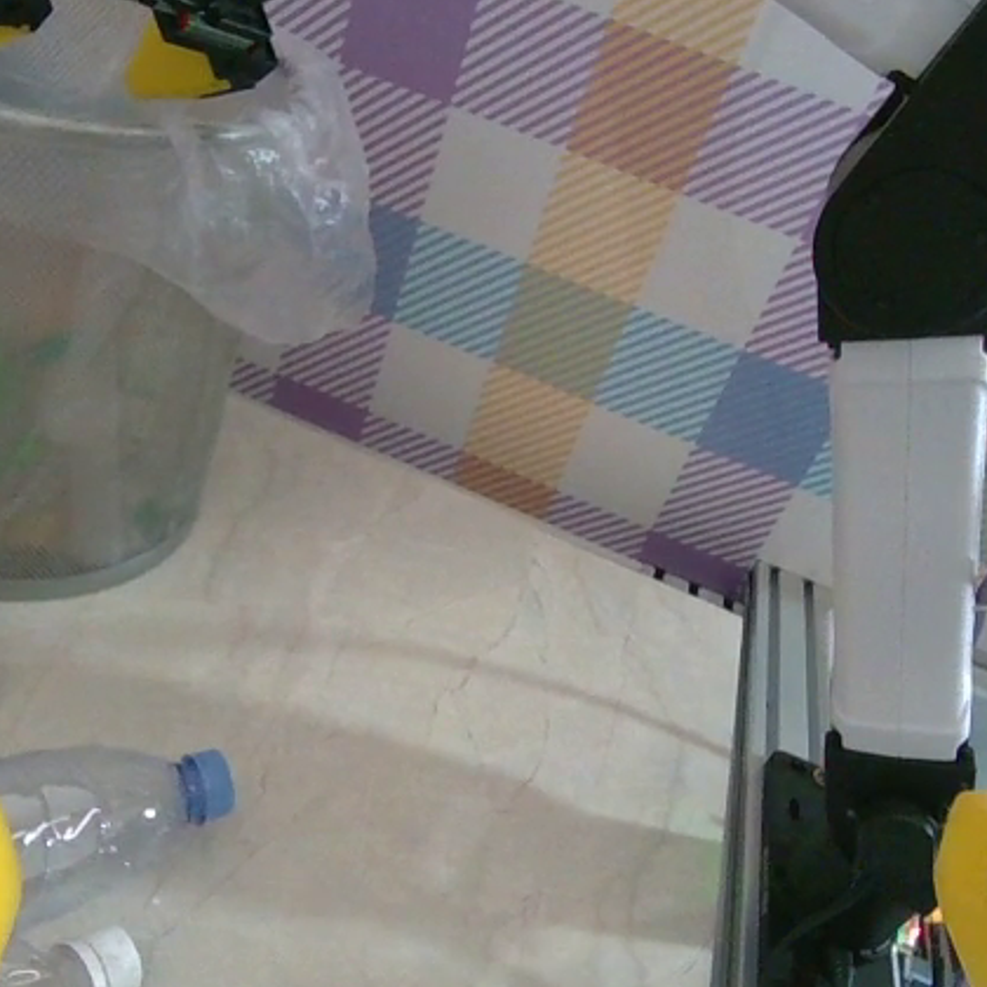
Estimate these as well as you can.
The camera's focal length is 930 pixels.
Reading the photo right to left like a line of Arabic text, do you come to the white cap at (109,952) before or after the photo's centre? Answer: After
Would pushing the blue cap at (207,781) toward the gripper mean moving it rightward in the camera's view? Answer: Yes
